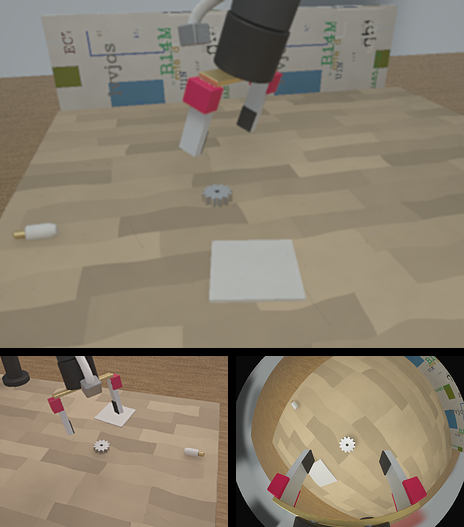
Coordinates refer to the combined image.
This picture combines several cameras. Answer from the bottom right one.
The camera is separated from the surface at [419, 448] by 0.169 metres.
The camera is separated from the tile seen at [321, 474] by 0.212 metres.
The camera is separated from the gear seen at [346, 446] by 0.178 metres.
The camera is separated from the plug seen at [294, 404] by 0.167 metres.
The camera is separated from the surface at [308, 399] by 0.176 metres.
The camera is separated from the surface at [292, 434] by 0.202 metres.
